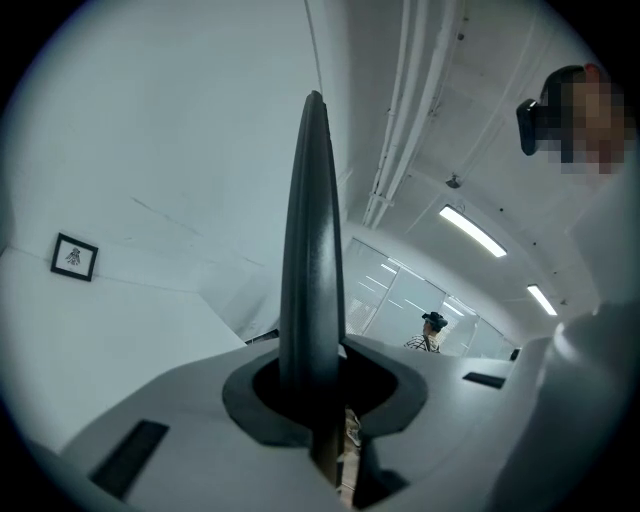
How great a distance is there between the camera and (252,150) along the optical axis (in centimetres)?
59.6

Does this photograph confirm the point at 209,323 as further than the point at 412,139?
No

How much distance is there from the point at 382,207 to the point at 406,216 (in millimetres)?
1039

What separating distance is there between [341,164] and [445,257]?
106.73 inches

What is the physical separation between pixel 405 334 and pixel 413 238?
73.03 inches

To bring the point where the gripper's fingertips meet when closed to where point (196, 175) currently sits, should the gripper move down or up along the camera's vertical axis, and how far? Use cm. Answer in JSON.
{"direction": "up", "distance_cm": 37.2}

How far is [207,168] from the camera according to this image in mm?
470

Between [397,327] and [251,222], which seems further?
[397,327]

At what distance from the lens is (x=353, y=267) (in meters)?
2.805

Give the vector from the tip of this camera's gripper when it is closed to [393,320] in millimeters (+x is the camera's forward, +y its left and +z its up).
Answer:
(2348, -1328, -1094)

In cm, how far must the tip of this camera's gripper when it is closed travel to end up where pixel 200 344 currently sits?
64.2

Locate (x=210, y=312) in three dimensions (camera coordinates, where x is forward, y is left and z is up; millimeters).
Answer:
(660, 568, -288)

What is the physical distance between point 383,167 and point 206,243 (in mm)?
1873

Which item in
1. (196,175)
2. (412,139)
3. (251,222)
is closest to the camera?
(196,175)

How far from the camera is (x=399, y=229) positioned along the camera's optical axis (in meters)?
2.818

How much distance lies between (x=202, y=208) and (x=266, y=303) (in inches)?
54.68

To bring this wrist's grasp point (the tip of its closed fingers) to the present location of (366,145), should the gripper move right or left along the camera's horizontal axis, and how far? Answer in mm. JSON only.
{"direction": "right", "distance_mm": 661}

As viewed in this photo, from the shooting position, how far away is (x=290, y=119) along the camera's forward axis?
0.649 m

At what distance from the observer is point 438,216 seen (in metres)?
2.638

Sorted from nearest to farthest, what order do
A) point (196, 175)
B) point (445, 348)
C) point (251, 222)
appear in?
1. point (196, 175)
2. point (251, 222)
3. point (445, 348)

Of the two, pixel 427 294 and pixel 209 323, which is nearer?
pixel 209 323

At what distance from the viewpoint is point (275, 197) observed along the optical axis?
938 mm

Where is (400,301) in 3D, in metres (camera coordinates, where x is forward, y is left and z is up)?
(2.515, -1.480, -0.812)

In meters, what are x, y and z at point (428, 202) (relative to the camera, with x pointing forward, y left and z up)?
(2.539, -2.176, 1.099)

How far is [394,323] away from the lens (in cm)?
244.2

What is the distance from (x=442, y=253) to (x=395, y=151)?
2.351 meters

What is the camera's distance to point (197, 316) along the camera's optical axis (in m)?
0.561
